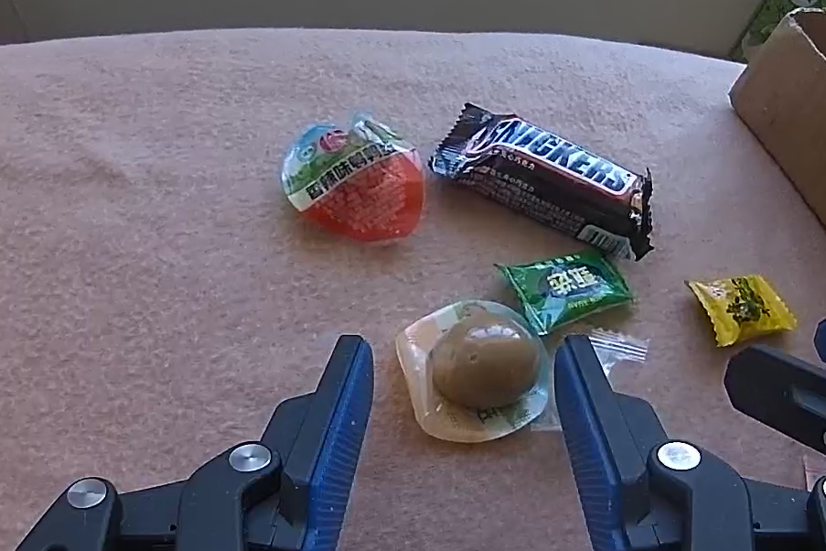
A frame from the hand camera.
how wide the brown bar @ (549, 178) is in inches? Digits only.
1.1
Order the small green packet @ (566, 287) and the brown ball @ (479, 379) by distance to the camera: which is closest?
brown ball
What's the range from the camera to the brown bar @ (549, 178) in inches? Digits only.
7.0
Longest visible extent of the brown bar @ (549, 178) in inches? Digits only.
3.0
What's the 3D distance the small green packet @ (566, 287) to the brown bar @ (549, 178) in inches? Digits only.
1.4
